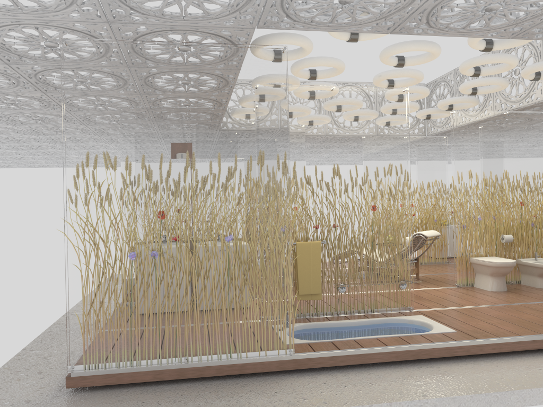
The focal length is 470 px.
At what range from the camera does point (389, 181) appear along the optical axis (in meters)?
5.42

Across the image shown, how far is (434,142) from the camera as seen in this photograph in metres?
9.56

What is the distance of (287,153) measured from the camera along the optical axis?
3947 mm

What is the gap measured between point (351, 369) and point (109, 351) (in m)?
2.02

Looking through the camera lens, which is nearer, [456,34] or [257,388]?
[257,388]

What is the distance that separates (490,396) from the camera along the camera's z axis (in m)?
3.50

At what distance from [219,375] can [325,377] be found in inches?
35.1

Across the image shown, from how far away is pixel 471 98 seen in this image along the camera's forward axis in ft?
27.0

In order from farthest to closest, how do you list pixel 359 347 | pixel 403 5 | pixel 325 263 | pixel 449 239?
pixel 449 239 > pixel 325 263 > pixel 359 347 > pixel 403 5

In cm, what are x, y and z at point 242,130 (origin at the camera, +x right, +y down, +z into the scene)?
(-24, -61, 388)

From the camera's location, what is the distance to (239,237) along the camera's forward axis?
387 centimetres

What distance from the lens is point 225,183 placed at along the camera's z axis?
3857mm

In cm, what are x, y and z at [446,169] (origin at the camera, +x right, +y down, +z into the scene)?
(358, -69, 961)

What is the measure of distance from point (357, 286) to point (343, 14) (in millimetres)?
2902

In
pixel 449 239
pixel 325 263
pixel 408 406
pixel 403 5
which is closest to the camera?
pixel 408 406

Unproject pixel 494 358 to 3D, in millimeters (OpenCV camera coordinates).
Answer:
(2019, 1405, 4259)

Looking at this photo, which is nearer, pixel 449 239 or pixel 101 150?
pixel 101 150

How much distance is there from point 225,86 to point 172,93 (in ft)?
1.43

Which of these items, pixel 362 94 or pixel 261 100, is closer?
pixel 261 100

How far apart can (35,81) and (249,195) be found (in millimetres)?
3354

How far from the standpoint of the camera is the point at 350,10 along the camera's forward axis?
13.7 feet

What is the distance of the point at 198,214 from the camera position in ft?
12.5

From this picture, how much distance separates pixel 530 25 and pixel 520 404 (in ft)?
10.4
